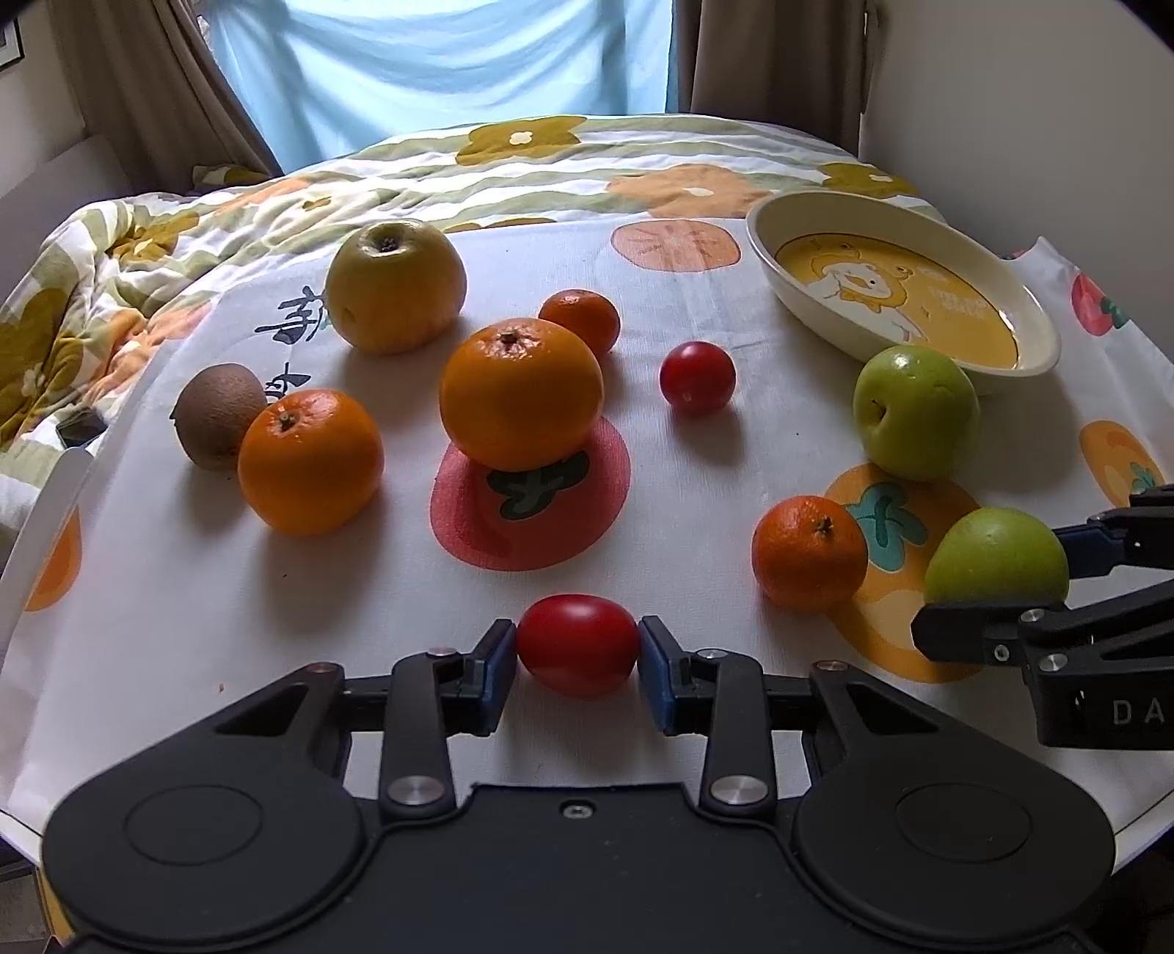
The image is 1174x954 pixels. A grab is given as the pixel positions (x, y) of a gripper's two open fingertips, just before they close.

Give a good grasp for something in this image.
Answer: [[726, 524], [878, 616]]

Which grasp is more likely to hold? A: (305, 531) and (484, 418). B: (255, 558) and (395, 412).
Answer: B

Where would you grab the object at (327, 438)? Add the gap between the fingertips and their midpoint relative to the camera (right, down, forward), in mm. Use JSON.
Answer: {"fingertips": [[236, 532], [404, 421]], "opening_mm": 83, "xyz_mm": [-102, -14, 198]}

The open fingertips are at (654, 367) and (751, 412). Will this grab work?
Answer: Yes

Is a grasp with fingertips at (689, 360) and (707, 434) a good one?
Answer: Yes

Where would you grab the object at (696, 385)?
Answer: [[628, 388], [764, 396]]

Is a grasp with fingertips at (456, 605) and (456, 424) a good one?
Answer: No

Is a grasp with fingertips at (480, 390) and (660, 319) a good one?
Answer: No

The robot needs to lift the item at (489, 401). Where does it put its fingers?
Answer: [[420, 418], [636, 403]]

